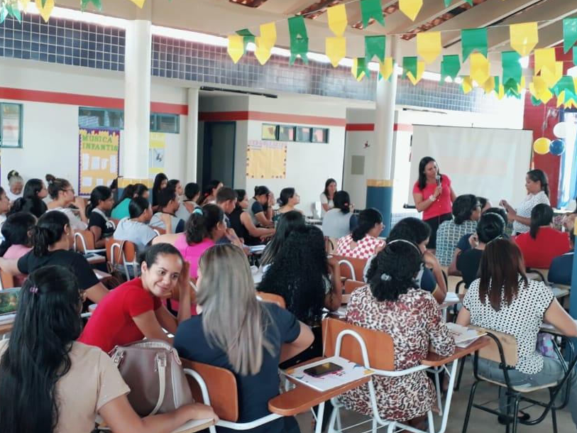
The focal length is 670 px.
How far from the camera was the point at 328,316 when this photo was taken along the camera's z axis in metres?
3.93

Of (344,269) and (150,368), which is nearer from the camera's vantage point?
(150,368)

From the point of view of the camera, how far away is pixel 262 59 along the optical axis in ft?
22.5

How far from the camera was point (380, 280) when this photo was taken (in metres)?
3.11

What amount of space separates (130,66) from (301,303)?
543 centimetres

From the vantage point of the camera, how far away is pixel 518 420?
3735mm

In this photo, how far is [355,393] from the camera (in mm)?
3206

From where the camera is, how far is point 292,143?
1304cm

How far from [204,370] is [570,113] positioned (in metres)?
12.9

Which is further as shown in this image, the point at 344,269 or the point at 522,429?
the point at 344,269

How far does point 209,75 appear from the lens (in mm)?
9815

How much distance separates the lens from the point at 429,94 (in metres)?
13.5

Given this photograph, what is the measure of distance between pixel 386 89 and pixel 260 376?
8.53 meters

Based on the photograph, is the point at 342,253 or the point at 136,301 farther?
the point at 342,253

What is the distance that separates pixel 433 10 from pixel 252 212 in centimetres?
415

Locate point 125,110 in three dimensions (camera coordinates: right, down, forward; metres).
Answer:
(-2.00, -1.30, 8.11)

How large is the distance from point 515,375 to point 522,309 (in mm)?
354

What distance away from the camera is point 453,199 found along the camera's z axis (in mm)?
7798

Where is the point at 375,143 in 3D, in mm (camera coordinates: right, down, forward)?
(1332, -1126, 10407)

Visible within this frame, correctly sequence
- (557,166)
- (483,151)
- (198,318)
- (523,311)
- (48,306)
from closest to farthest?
(48,306)
(198,318)
(523,311)
(483,151)
(557,166)

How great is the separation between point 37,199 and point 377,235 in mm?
3199

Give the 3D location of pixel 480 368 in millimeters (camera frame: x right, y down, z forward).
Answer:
(1033, 822, 3667)

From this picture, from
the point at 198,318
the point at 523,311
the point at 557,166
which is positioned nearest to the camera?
the point at 198,318
